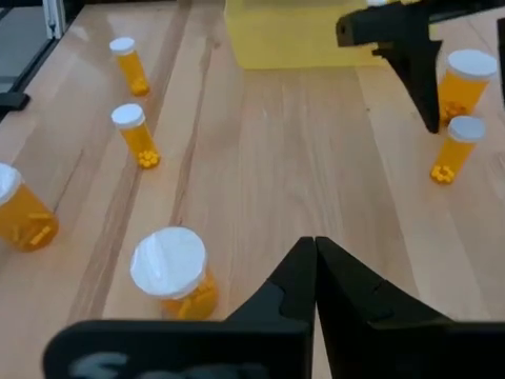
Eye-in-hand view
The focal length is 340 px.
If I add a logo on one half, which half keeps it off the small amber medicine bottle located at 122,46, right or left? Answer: right
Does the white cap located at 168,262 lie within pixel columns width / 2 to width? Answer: no
